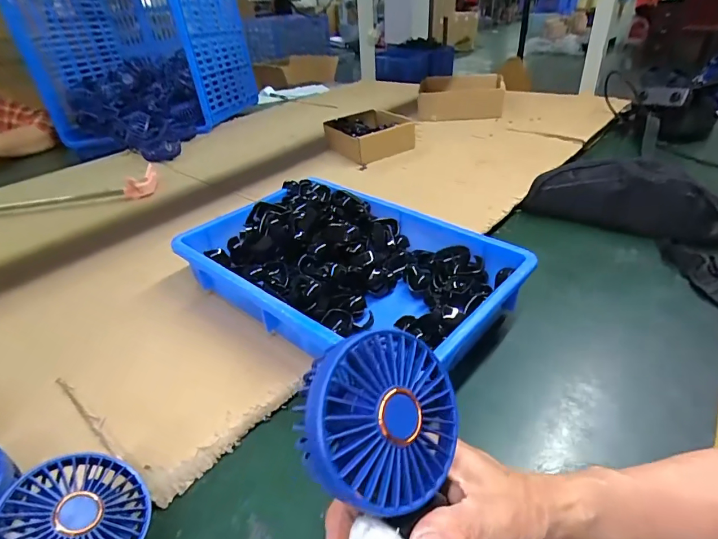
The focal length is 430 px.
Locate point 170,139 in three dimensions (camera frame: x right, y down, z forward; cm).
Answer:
(-48.4, -33.4, 109.2)

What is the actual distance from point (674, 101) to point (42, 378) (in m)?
1.160

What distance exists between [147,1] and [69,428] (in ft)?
5.036

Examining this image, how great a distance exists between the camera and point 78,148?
1157 mm

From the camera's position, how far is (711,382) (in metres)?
0.422

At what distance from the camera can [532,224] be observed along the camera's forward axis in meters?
0.671

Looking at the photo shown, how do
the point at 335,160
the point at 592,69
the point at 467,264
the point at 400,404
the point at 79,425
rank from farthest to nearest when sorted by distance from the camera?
the point at 592,69 → the point at 335,160 → the point at 467,264 → the point at 79,425 → the point at 400,404

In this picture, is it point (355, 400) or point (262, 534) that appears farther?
point (262, 534)

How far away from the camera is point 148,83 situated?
4.408 ft

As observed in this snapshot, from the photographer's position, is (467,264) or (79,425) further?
(467,264)

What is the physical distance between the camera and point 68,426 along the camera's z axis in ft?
1.248

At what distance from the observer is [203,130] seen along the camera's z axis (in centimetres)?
115.7

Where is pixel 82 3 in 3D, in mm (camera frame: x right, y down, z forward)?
(-875, -843, 1349)

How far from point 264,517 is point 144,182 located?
684 mm

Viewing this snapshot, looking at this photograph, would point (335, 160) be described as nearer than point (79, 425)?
No

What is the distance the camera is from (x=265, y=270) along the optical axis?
0.507m

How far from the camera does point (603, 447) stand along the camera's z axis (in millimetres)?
368

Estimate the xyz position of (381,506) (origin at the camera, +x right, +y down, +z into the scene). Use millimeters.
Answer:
(11, 110, 197)

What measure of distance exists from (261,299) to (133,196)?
0.525 m

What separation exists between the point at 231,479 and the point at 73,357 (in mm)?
238

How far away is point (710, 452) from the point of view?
0.295m

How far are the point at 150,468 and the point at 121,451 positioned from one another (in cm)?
3.4

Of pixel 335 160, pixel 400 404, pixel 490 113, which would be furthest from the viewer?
pixel 490 113
